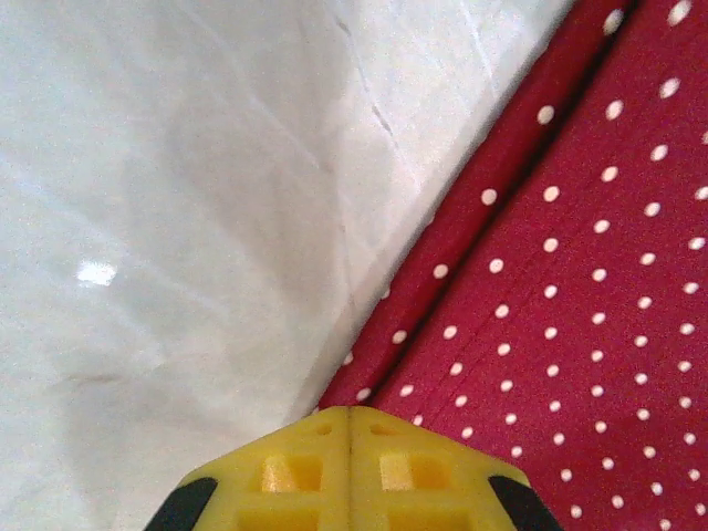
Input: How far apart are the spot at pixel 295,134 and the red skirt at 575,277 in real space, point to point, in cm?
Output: 6.7 cm.
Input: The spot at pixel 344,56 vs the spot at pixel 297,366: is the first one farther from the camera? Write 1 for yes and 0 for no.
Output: 0
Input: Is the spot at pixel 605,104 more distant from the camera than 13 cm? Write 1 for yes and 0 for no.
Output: 0
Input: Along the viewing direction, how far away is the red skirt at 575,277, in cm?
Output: 9.5 cm.
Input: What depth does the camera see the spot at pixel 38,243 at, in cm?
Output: 7.3 cm.
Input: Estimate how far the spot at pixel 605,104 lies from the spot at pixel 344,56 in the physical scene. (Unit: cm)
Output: 4.7 cm.
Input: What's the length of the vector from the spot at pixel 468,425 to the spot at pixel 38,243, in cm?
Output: 10.2 cm.
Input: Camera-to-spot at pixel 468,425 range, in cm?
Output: 11.1 cm.
